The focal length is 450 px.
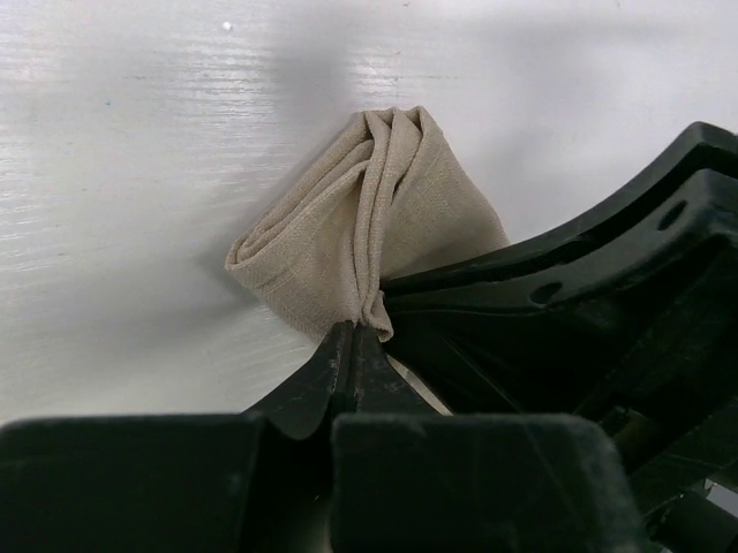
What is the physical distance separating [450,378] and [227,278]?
0.083 meters

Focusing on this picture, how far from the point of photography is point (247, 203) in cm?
15.3

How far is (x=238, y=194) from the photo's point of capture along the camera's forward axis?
0.151m

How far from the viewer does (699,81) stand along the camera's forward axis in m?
0.275

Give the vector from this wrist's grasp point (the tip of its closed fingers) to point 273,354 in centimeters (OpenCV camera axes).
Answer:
(-3.3, 1.2, 2.7)

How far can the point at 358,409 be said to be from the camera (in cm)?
7.9

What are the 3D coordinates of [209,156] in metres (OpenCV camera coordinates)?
(-0.052, -0.040, 0.142)

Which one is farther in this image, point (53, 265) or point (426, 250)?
point (426, 250)

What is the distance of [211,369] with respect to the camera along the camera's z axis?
0.164m

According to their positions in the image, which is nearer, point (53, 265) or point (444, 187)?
point (53, 265)

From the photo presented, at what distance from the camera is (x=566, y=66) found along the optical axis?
213 millimetres

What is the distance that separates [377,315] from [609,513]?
0.118 metres

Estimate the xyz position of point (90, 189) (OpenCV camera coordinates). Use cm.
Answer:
(-8.1, -2.7, 12.8)

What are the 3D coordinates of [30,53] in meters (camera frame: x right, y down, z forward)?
(-0.087, -0.058, 0.114)

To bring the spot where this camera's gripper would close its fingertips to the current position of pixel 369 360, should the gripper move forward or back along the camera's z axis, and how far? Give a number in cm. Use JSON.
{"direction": "back", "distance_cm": 4.3}

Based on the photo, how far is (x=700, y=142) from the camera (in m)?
0.107

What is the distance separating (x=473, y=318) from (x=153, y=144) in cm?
10.7

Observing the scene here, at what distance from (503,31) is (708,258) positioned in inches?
5.87

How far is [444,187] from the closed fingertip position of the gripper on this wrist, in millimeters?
60

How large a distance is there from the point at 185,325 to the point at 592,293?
126 mm

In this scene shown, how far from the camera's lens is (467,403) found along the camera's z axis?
0.462ft

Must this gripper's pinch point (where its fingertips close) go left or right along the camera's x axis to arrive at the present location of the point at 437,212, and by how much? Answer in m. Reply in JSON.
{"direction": "right", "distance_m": 0.029}

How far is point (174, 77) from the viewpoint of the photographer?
0.131 metres

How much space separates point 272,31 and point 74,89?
0.197 ft

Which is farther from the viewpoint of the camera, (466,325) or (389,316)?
(389,316)
